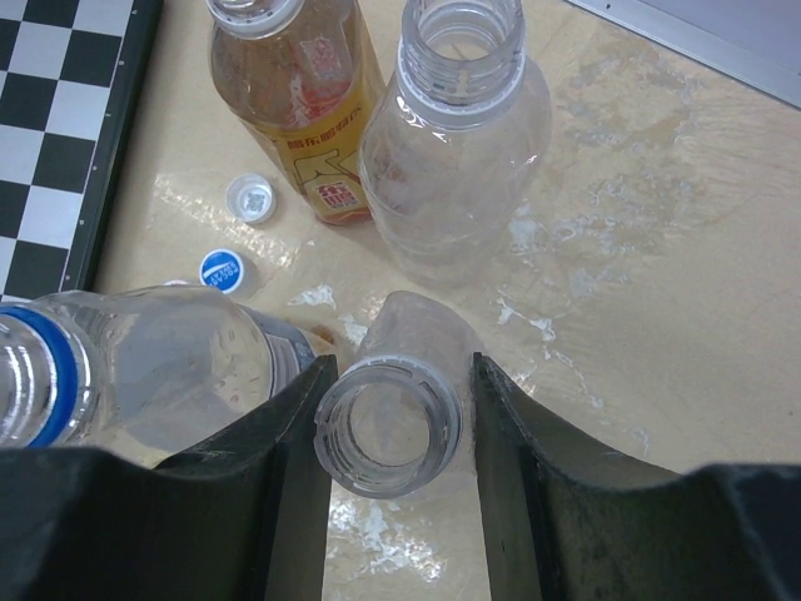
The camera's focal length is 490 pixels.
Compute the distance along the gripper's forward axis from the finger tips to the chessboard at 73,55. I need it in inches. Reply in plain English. For the fingertips to be even with the chessboard at 73,55, the arm must advance 9.7 inches.
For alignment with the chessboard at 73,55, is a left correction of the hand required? yep
